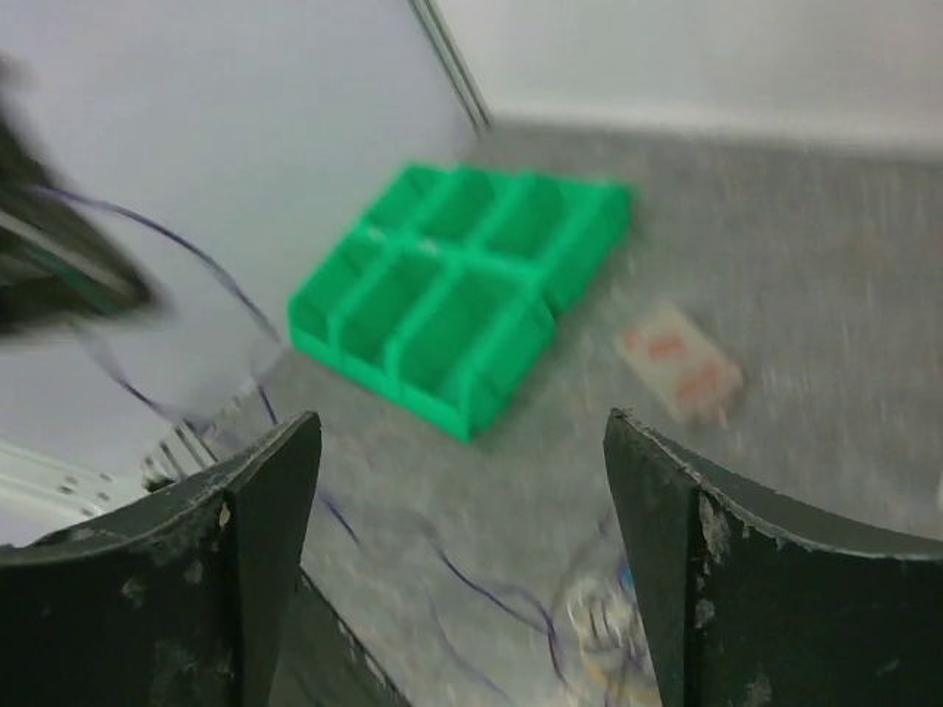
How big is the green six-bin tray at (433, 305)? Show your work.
Actual span ≈ 31.9 cm
Opposite edges: (373, 389), (524, 173)
Apparent span = √((524 - 373)² + (389 - 173)²) = 264 px
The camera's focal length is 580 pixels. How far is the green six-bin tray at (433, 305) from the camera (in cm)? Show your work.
Depth = focal length · actual span / apparent span = 580 · 31.9 / 264 = 70.1 cm
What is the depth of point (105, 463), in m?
0.82
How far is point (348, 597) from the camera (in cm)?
56.7
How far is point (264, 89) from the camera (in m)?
0.80
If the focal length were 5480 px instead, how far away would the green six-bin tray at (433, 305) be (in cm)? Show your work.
Depth = focal length · actual span / apparent span = 5480 · 31.9 / 264 = 662.2 cm
